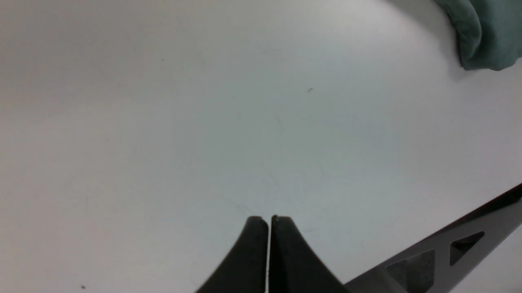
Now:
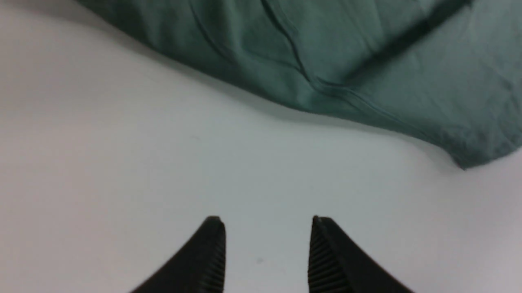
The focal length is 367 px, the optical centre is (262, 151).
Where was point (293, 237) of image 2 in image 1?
[339, 80]
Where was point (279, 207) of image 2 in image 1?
[328, 47]
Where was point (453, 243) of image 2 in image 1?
[476, 109]
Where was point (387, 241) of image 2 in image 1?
[421, 97]
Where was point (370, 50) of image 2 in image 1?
out of view
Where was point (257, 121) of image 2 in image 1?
out of view
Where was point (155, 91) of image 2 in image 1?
out of view
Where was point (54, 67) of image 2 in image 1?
out of view
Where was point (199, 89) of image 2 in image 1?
out of view
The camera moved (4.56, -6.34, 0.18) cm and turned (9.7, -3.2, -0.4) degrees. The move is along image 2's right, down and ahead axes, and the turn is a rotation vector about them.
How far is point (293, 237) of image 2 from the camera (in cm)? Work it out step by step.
In image 1: (339, 80)
Lens distortion: small
Corrected for the turn = (339, 80) rotated by (-9.7, 3.2, 0.4) degrees = (359, 143)
Disparity in y = 143 − 237 = -94 px
Pixels from centre = 143 − 151 = -8 px
Depth = (focal length × move down − pixels from centre × move ahead) ÷ disparity = (367 × (-6.34) − (-8) × 0.18) ÷ (-94) = (-2326.78 − (-1.44)) ÷ (-94) = -2325.34 ÷ (-94) = 24.7 cm
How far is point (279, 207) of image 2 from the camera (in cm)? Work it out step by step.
In image 1: (328, 47)
Lens distortion: small
Corrected for the turn = (328, 47) rotated by (-9.7, 3.2, 0.4) degrees = (347, 111)
Disparity in y = 111 − 207 = -96 px
Pixels from centre = 111 − 151 = -40 px
Depth = (focal length × move down − pixels from centre × move ahead) ÷ disparity = (367 × (-6.34) − (-40) × 0.18) ÷ (-96) = (-2326.78 − (-7.2)) ÷ (-96) = -2319.58 ÷ (-96) = 24.2 cm
